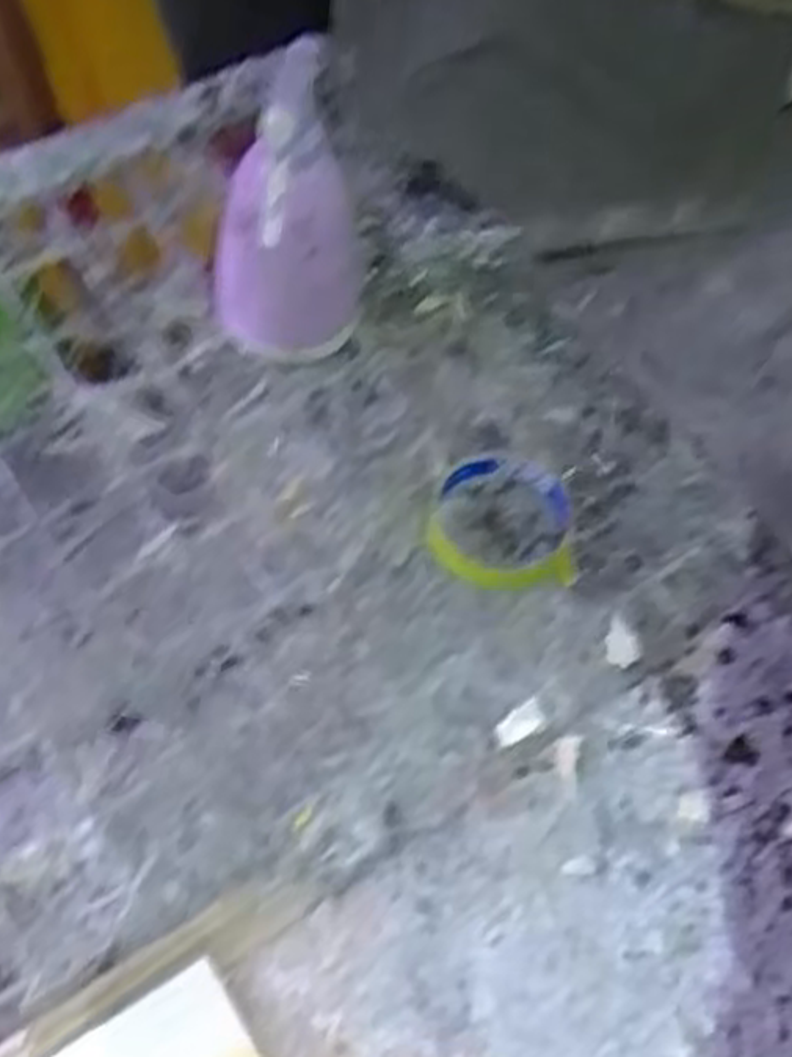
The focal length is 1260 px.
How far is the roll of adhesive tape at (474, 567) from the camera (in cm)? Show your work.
Endpoints: (423, 529), (574, 530)
Actual span ≈ 8.7 cm
Span in the image = √((574 − 423)² + (530 − 529)²) = 151 px
Depth = focal length × actual span ÷ span in the image = 1260 × 8.7 ÷ 151 = 72.6 cm
